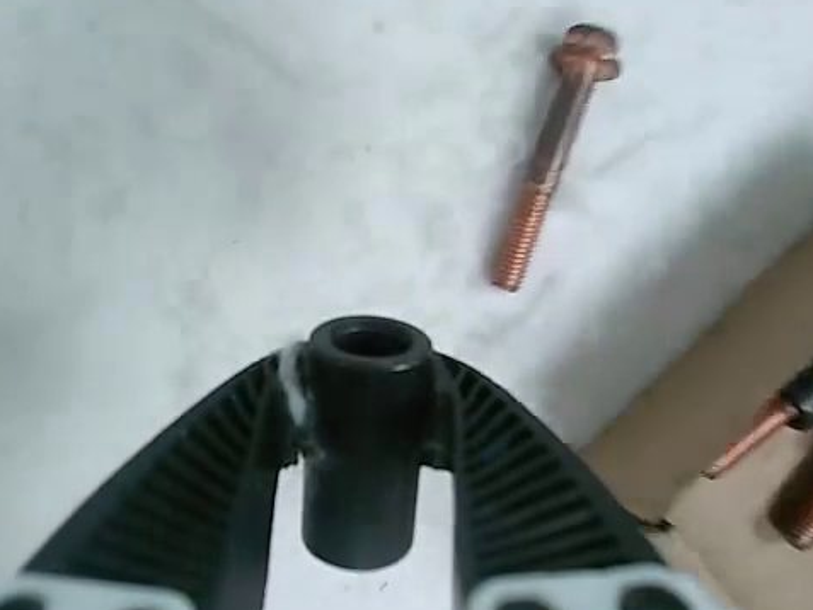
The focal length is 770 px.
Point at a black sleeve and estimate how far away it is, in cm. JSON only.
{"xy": [369, 440], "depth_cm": 11.7}
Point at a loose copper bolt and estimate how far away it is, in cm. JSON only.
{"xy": [551, 157], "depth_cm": 19.5}
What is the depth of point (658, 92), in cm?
20.9
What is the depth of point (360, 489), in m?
0.120
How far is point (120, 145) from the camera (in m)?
0.181
